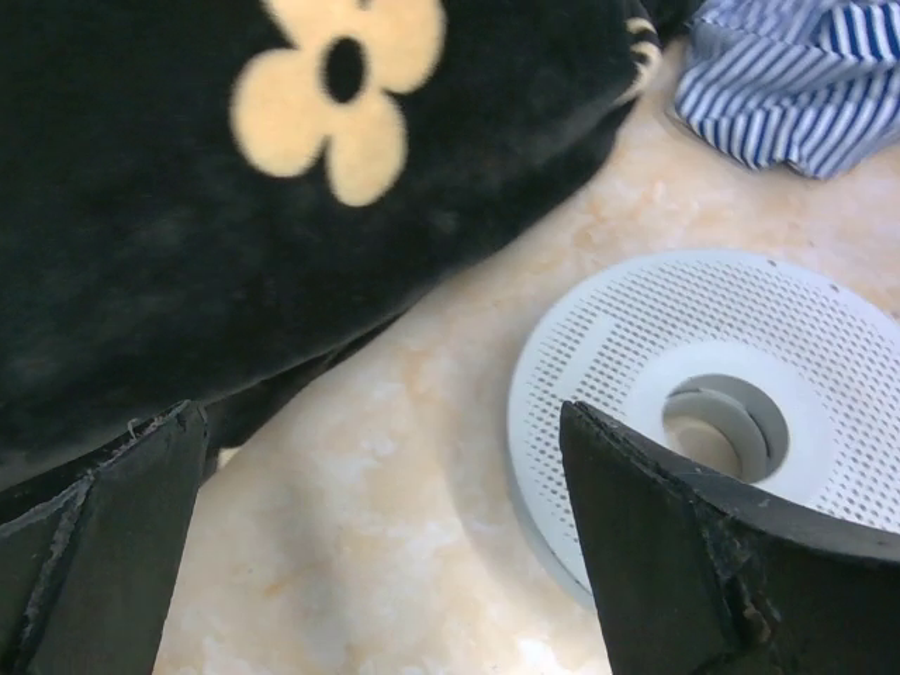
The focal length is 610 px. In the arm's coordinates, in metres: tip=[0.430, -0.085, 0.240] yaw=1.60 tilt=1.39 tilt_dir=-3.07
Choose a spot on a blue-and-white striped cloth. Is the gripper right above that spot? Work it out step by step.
Blue-and-white striped cloth: at (820, 78)
Where the gripper would land: (460, 564)
Error right in the image ≈ 0.259 m
Error up in the image ≈ 0.289 m
Image right, in the arm's axes = (cos(yaw), sin(yaw)) = (cos(1.60), sin(1.60)) = (-0.029, 1.000)
Image up, in the arm's axes = (-sin(yaw), cos(yaw)) = (-1.000, -0.029)
Move = error right · image right + error up · image up = 0.259 · (-0.029, 1.000) + 0.289 · (-1.000, -0.029) = (-0.297, 0.251) m
Goal = tip + move = (0.430, -0.085) + (-0.297, 0.251) = (0.133, 0.166) m
Length of the move = √((-0.297)² + 0.251²) = 0.389 m
Lined up (within 0.02 m)? 0.389 ≥ 0.02, so no
